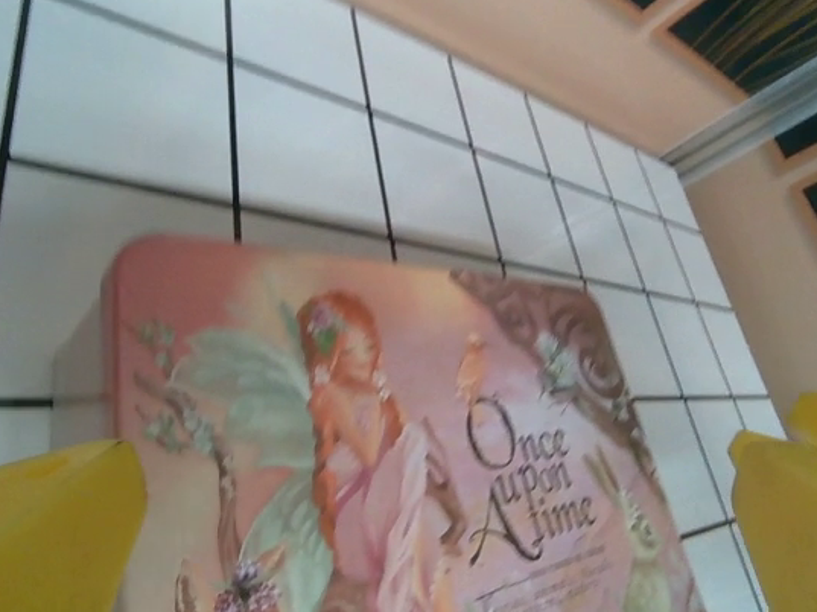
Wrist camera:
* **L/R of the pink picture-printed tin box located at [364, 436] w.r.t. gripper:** left
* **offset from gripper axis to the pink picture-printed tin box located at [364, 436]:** left: 2 centimeters; down: 7 centimeters
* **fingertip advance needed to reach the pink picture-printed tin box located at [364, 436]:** 8 centimeters
